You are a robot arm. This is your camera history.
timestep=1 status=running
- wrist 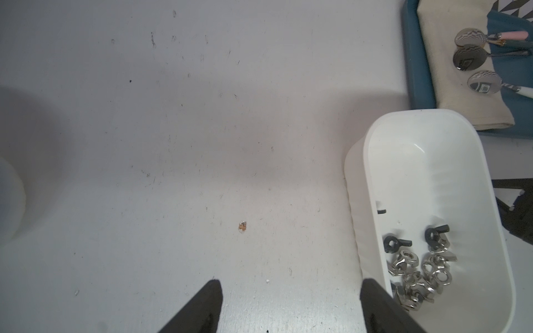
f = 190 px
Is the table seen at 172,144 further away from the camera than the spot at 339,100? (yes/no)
no

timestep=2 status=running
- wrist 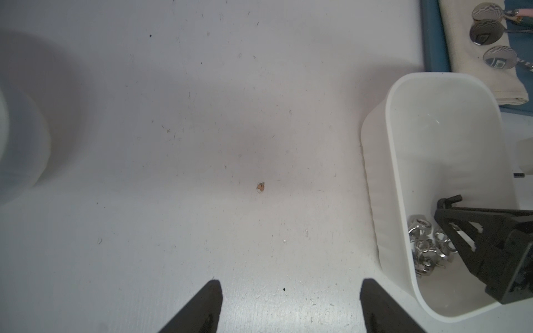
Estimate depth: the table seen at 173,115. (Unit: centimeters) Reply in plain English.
It's about 20.3 centimeters away.

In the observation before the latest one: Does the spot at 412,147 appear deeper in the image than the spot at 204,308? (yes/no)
yes

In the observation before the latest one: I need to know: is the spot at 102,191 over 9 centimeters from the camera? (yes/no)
yes

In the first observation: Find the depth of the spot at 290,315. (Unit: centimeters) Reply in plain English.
That's 21.4 centimeters.

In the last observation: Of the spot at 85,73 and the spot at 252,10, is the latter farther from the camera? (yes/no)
yes

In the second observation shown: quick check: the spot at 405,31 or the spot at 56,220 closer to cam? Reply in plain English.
The spot at 56,220.

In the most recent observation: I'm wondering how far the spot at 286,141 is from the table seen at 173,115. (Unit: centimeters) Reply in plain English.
About 13.0 centimeters, straight-line.

